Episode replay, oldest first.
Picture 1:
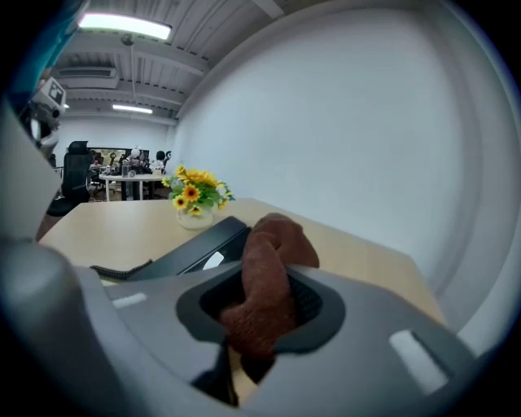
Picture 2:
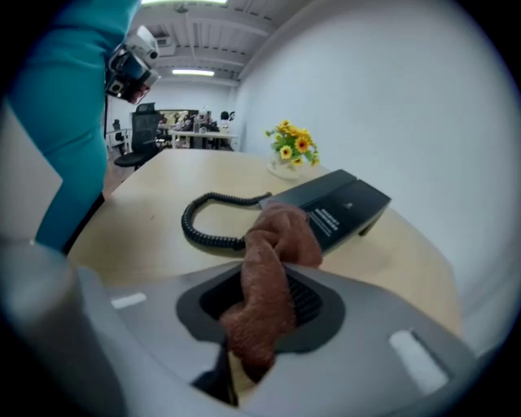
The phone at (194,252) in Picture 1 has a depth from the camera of 14.5 centimetres.
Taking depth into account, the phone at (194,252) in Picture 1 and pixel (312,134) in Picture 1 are 72.5 centimetres apart.
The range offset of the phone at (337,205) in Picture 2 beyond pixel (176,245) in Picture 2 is 3.6 centimetres.
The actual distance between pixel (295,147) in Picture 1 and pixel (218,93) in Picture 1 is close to 163.1 centimetres.
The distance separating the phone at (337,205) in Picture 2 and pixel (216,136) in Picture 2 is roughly 150.6 centimetres.
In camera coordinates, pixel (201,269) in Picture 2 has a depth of 11.0 centimetres.
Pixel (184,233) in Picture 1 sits 29.7 centimetres from the camera.
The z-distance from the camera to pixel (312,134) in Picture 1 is 58.6 centimetres.
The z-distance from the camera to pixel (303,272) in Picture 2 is 8.4 centimetres.
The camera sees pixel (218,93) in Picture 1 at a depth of 135.3 centimetres.
